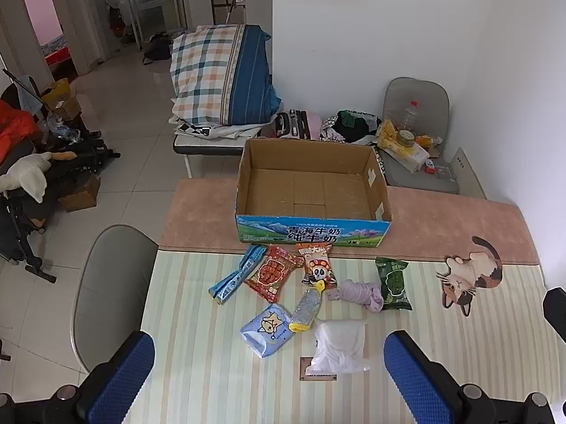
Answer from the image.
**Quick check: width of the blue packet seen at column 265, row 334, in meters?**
Approximately 0.098 m

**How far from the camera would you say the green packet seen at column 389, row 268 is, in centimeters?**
Approximately 59.1 cm

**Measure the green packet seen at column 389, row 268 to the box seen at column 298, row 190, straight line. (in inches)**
Approximately 12.0 in

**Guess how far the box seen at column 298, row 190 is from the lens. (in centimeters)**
Approximately 72.0 cm

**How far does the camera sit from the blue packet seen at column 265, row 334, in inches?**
Approximately 20.6 in

